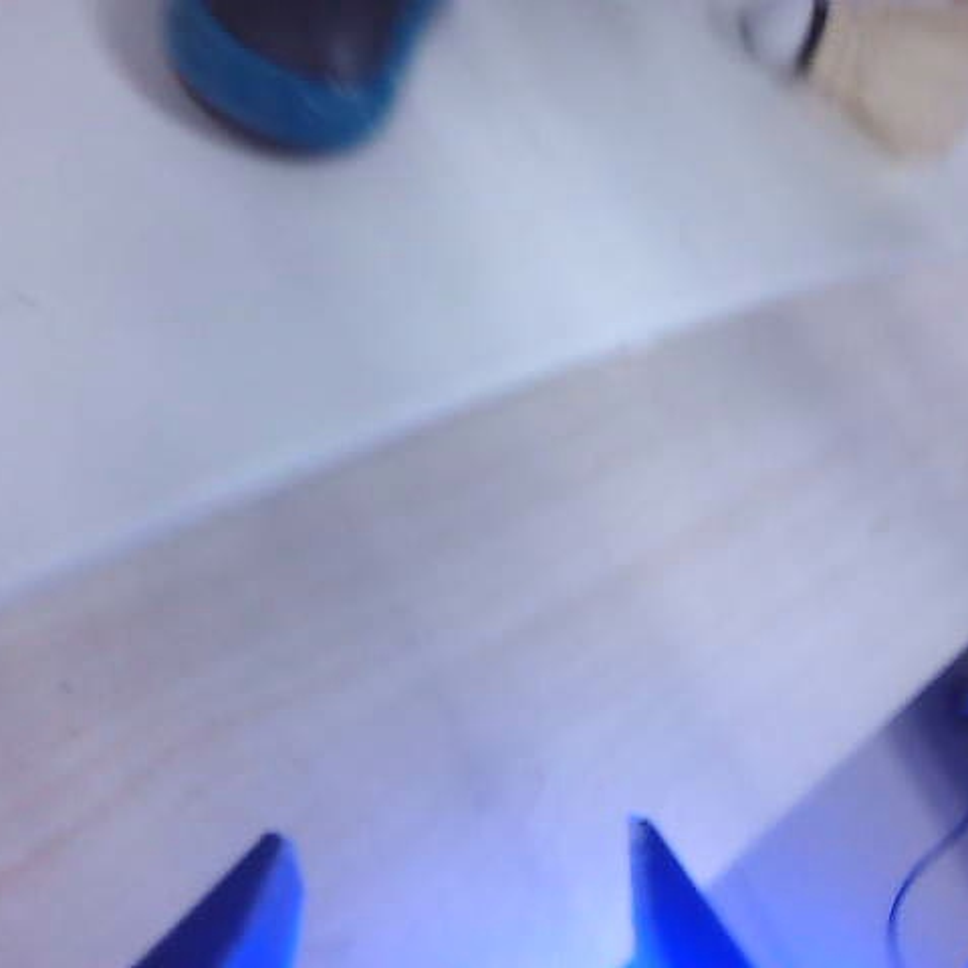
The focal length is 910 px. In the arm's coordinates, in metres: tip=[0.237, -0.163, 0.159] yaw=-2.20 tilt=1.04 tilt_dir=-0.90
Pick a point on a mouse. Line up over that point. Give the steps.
Mouse: pixel (293, 73)
Going straight down, the gripper lands at: (239, 907)
Gap right in the picture ≈ -0.030 m (measured in the arm's xy plane; from this camera angle, the point appears right of the landing spot)
Gap up in the picture ≈ 0.169 m
Picture right, in the arm's axes = (cos(yaw), sin(yaw)) = (cos(-2.20), sin(-2.20)) = (-0.589, -0.808)
Picture up, in the arm's axes = (-sin(yaw), cos(yaw)) = (0.808, -0.589)
Move = gap right × picture right + gap up × picture up = -0.030 × (-0.589, -0.808) + 0.169 × (0.808, -0.589) = (0.154, -0.075) m
Goal = tip + move = (0.237, -0.163) + (0.154, -0.075) = (0.391, -0.238) m
Distance to move = √(0.154² + (-0.075)²) = 0.171 m
Lined up already (within 0.02 m)? 0.171 ≥ 0.02, so no
